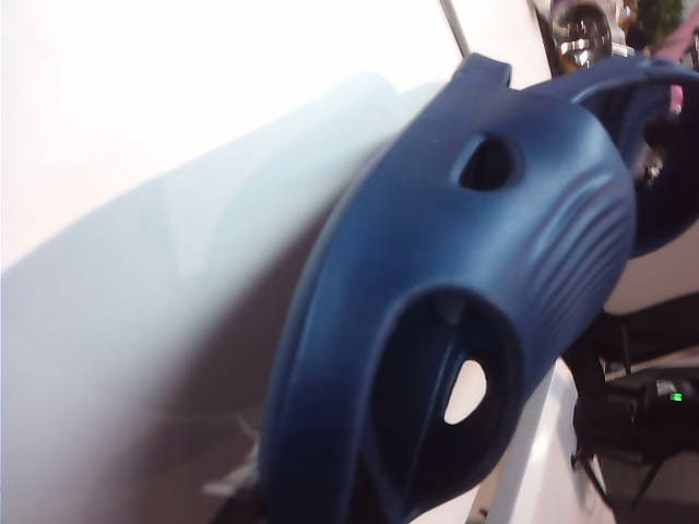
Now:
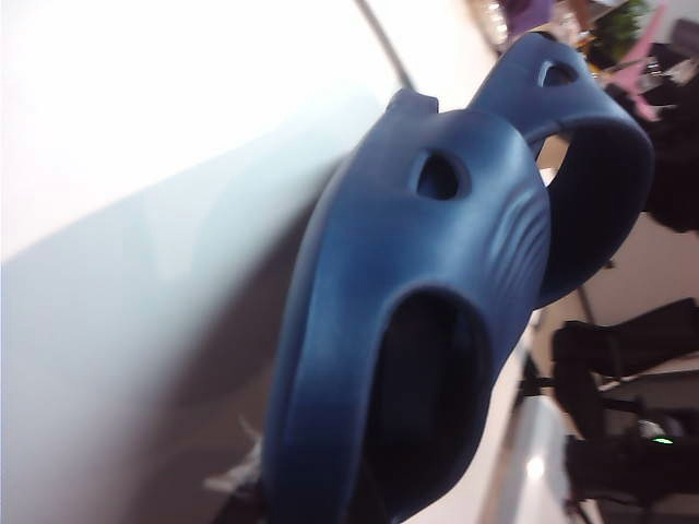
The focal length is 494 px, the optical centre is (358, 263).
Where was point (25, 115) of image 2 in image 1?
out of view
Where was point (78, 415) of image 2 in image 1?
[159, 274]
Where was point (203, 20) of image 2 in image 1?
out of view
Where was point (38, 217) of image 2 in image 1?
[128, 85]
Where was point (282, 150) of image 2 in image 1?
[338, 69]
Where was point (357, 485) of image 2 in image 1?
on the gripper
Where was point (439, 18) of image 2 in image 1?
out of view
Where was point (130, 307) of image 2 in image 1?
[204, 187]
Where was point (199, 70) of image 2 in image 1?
out of view
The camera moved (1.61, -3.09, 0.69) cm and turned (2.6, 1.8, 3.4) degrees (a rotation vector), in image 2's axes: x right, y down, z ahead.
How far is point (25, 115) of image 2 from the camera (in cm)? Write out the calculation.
Same point in image 1: out of view, so can't triangulate
Depth ~ 15.3 cm
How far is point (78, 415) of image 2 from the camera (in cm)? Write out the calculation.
Same point in image 1: (159, 274)
Lens distortion: small
Corrected for the turn = (159, 274) rotated by (-2.6, -1.8, -3.4) degrees = (142, 309)
Parallax in y = 309 - 415 = -106 px
Pixels from centre = 309 - 263 = 46 px
Depth = (focal length * move down - pixels from centre * move ahead) / parallax = (494 * (-3.09) - 46 * 0.69) / (-106) = (-1526.46 - 31.74) / (-106) = -1558.2 / (-106) = 14.7 cm
